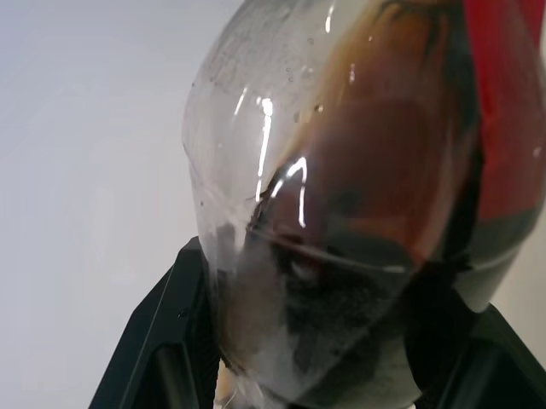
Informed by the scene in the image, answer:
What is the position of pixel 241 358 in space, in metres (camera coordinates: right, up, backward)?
(-0.006, -0.031, -0.069)

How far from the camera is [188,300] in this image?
0.216 ft

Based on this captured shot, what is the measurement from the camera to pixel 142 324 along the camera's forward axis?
0.211ft

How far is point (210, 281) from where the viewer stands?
0.066 metres

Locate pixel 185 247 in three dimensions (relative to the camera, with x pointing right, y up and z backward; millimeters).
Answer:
(-20, -9, -76)

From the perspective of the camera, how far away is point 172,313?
66mm

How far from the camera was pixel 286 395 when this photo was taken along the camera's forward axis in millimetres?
72

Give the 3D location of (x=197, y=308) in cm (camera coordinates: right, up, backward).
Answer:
(-1.4, -2.0, -6.5)

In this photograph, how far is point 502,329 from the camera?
69 mm

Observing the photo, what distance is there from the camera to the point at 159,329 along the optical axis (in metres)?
0.063

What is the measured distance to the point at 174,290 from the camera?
0.228ft

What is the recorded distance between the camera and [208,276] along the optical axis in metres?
0.067

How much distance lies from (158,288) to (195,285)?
0.011 metres
